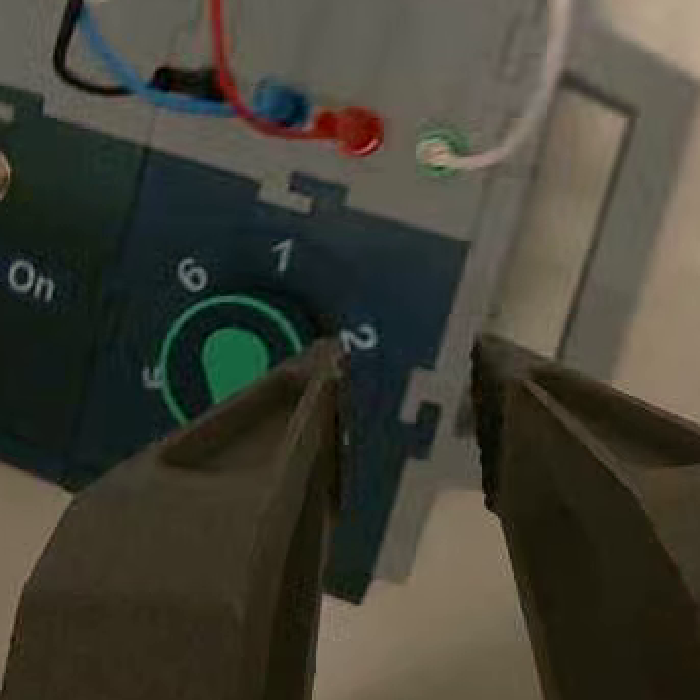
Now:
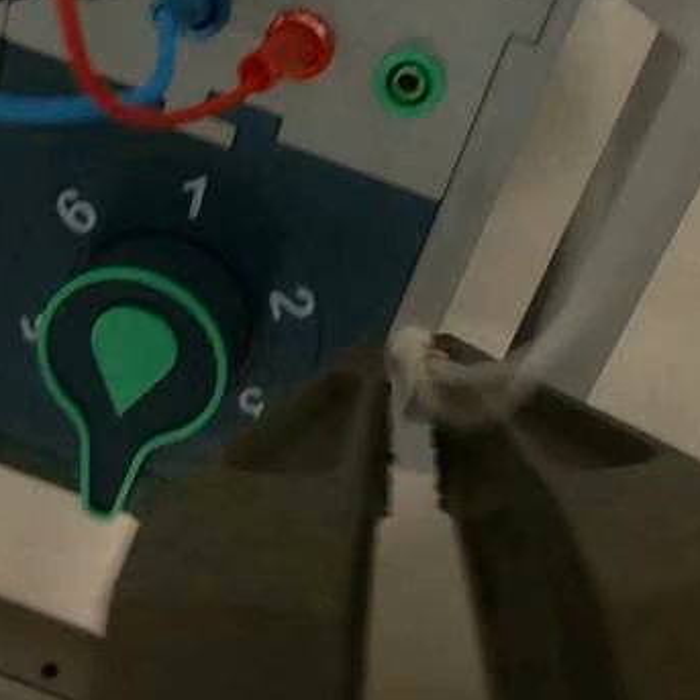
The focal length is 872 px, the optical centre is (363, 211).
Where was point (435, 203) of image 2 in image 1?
[466, 245]
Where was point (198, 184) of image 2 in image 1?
[285, 245]
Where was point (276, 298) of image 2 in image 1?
[345, 335]
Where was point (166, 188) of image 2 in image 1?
[261, 250]
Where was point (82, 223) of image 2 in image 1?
[196, 283]
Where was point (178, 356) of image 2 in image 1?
[268, 366]
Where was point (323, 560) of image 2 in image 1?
on the gripper
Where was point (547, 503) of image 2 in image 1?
on the gripper
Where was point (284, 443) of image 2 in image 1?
on the gripper
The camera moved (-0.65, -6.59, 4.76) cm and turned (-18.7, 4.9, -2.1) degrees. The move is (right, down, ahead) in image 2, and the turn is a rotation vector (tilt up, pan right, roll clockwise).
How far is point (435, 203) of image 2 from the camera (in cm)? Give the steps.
Same point in image 1: (466, 245)
Lens distortion: small
With the camera's turn undone = (466, 245) rotated by (18.7, -4.9, 2.1) degrees = (397, -44)
Parallax in y = -44 - 203 = -247 px
Pixels from centre = -44 - 211 = -255 px
Depth = (focal length × move down - pixels from centre × move ahead) / parallax = (872 × (-6.59) - (-255) × 4.76) / (-247) = (-5746.48 - (-1213.8)) / (-247) = -4532.68 / (-247) = 18.4 cm
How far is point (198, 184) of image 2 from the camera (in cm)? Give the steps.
Same point in image 1: (285, 245)
Lens distortion: small
With the camera's turn undone = (285, 245) rotated by (18.7, -4.9, 2.1) degrees = (208, -53)
Parallax in y = -53 - 184 = -237 px
Pixels from centre = -53 - 211 = -264 px
Depth = (focal length × move down - pixels from centre × move ahead) / parallax = (872 × (-6.59) - (-264) × 4.76) / (-237) = (-5746.48 - (-1256.64)) / (-237) = -4489.84 / (-237) = 18.9 cm
